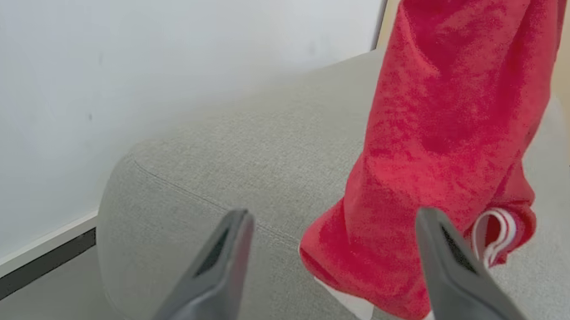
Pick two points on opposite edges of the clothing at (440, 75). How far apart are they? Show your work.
Actual span ≈ 8.2 cm
Opposite edges: (385, 53), (540, 117)
Span in the image = √((540 − 385)² + (117 − 53)²) = 168 px
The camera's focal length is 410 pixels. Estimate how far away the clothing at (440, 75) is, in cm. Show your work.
Depth = focal length × actual span ÷ span in the image = 410 × 8.2 ÷ 168 = 20.0 cm
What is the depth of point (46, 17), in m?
0.537
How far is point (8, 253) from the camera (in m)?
0.619
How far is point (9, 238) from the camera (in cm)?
61.3
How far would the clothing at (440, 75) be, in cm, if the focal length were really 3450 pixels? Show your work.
Depth = focal length × actual span ÷ span in the image = 3450 × 8.2 ÷ 168 = 168.4 cm
